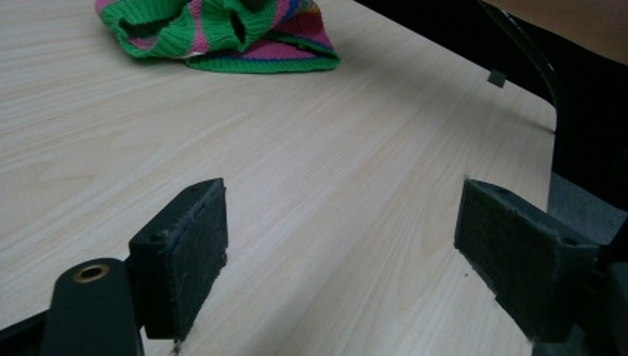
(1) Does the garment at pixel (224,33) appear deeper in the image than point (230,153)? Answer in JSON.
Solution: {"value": true}
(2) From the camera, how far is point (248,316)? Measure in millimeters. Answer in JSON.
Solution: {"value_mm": 144}
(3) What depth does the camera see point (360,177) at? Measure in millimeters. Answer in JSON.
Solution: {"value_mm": 225}
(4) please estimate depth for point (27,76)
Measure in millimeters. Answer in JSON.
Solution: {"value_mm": 206}
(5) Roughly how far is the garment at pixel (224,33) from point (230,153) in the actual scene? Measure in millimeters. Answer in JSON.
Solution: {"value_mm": 112}
